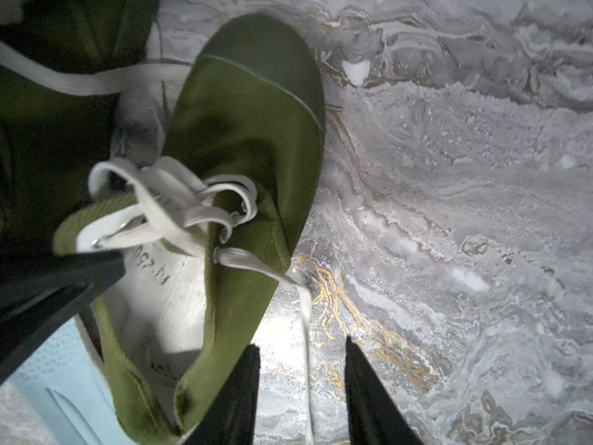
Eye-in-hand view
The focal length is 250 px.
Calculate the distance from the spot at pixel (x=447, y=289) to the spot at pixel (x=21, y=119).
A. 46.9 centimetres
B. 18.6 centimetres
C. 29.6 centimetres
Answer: C
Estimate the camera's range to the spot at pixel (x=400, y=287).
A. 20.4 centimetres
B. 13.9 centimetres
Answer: A
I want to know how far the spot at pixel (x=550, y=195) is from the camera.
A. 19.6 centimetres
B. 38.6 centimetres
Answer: A
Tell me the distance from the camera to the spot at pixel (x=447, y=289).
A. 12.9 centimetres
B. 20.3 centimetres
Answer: B
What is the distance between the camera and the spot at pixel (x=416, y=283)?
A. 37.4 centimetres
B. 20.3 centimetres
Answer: B
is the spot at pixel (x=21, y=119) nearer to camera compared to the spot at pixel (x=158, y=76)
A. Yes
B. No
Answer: A
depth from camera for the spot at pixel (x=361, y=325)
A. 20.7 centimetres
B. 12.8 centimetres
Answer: A
